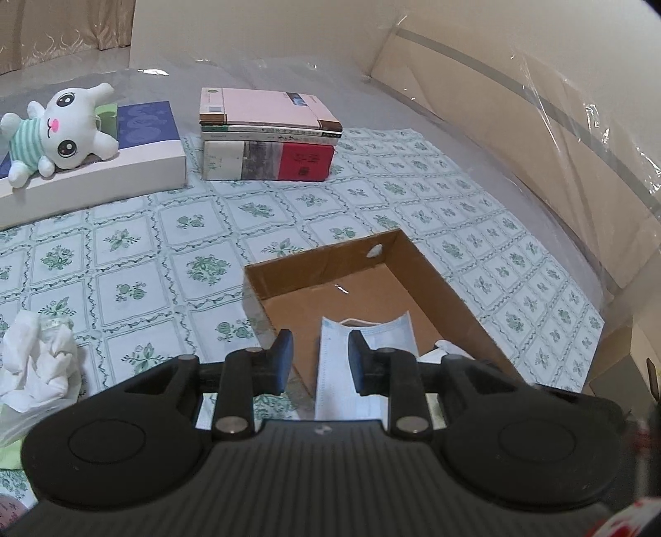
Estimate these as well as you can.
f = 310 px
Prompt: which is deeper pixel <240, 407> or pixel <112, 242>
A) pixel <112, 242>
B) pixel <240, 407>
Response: A

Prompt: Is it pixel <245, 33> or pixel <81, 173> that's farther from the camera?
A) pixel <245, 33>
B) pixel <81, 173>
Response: A

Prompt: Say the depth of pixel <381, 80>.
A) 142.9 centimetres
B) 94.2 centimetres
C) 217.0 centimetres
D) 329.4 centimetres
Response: A

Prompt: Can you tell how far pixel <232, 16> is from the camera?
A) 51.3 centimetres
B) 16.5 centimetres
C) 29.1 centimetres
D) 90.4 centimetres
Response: D

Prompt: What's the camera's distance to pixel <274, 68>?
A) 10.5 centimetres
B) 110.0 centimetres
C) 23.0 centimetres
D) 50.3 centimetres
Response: B

